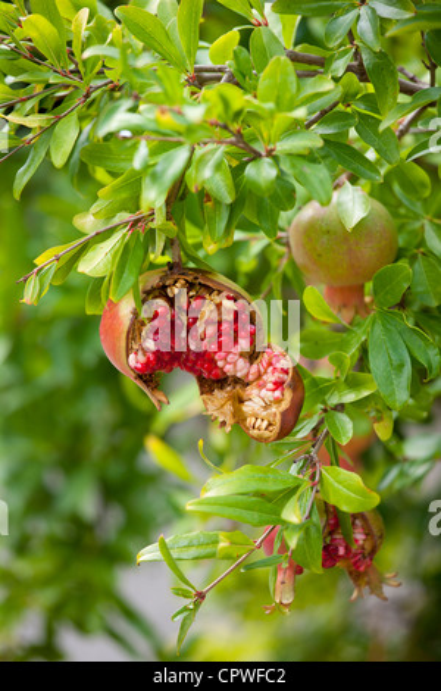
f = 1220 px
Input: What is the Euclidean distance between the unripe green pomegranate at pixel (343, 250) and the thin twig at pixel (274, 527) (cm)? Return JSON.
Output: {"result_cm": 15.7}
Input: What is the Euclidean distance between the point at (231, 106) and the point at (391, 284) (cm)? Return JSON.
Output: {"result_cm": 16.9}
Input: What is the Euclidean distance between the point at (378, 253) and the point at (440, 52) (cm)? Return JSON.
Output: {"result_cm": 11.5}
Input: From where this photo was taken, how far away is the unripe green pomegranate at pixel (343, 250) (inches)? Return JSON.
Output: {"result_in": 26.1}
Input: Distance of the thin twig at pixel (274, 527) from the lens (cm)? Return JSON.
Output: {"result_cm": 61.5}
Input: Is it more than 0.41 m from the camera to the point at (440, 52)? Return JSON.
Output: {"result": true}
